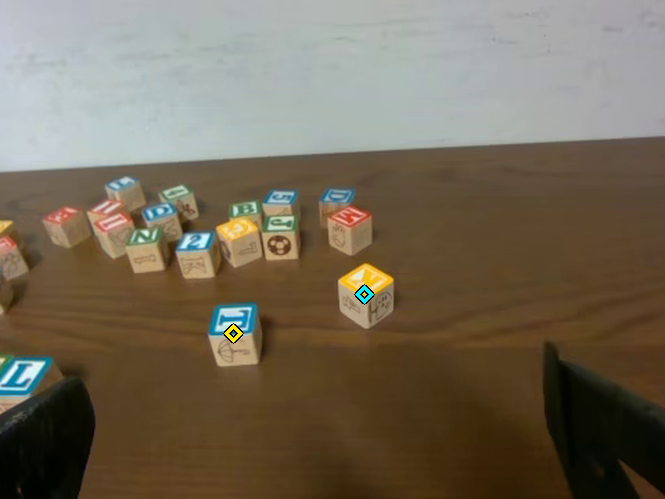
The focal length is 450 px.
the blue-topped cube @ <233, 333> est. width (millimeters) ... 35
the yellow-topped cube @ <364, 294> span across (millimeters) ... 41
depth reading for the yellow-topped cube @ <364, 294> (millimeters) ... 317
